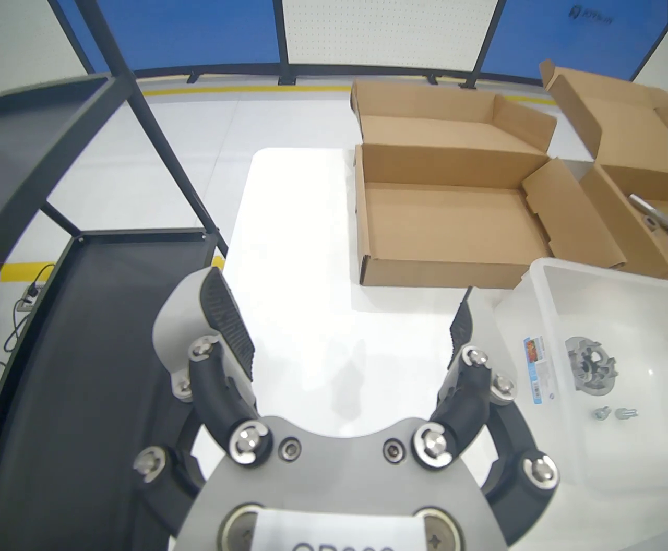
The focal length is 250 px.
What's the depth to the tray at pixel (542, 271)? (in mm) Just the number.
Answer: 244
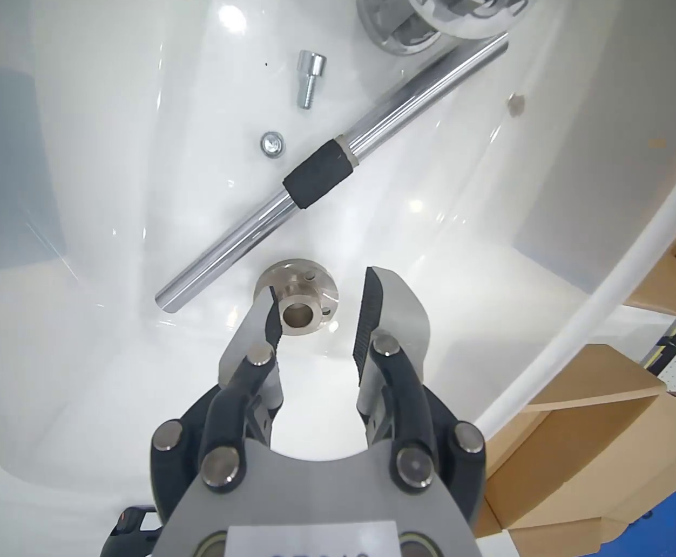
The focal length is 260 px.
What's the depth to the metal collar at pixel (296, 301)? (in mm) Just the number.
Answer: 159
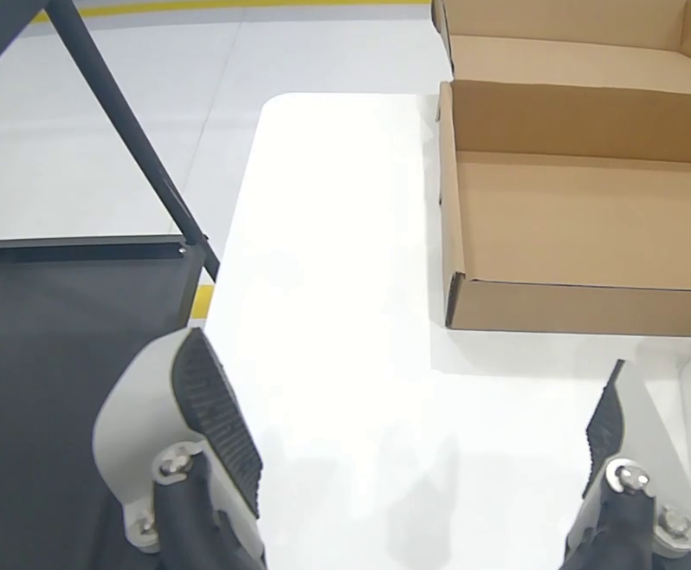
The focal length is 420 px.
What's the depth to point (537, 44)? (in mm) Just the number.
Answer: 512
